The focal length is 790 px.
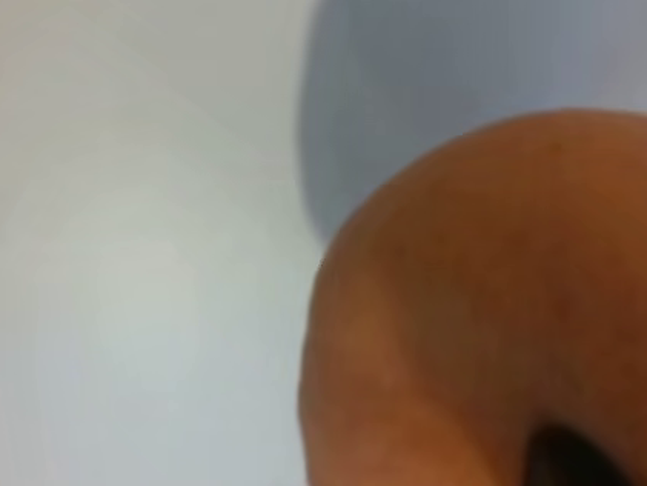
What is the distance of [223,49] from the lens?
113 mm

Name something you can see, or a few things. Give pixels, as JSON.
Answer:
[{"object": "orange", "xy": [498, 336]}]

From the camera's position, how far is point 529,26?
120mm

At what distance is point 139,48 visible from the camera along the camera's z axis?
111 millimetres

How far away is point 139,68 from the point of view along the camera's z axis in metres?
0.113

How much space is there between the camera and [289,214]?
4.91 inches
